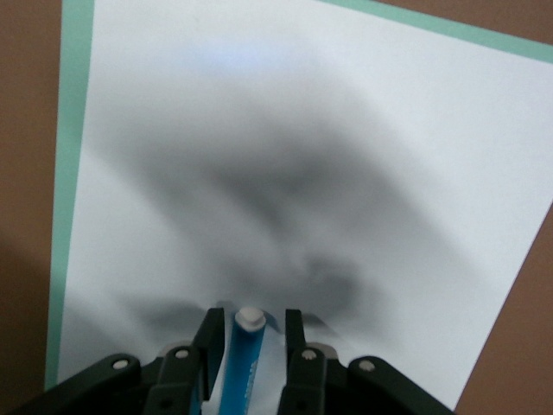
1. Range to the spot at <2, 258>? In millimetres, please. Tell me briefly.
Around 167 mm.
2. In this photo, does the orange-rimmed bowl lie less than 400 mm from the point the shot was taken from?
I can't see the orange-rimmed bowl here.
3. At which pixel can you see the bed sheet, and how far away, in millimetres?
No bed sheet in view, so I can't say.
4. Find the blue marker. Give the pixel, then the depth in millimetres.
<245, 360>, 163 mm
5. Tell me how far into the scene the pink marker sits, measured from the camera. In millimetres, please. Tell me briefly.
This photo doesn't show any pink marker.
